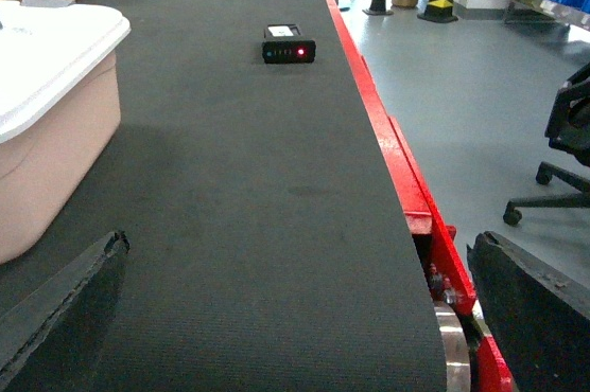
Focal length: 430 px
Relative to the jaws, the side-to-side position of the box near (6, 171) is 206 millimeters left.
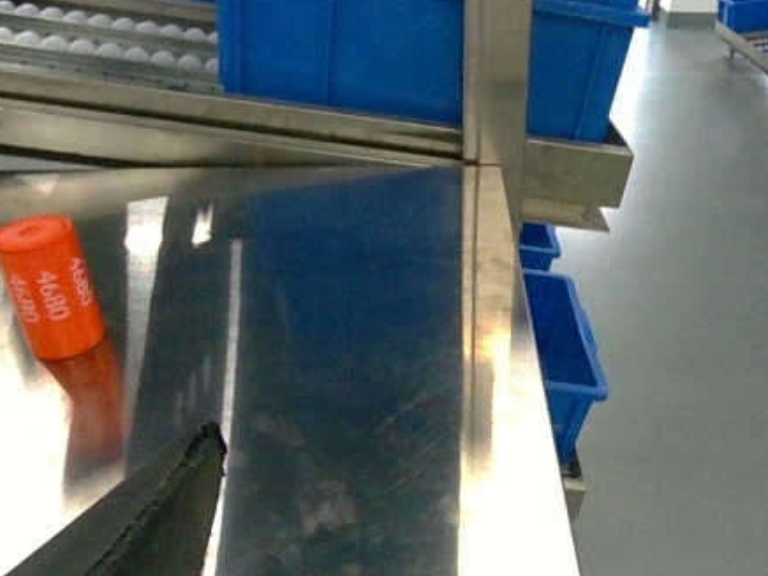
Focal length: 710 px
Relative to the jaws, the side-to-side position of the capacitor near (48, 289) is 250 millimeters left.
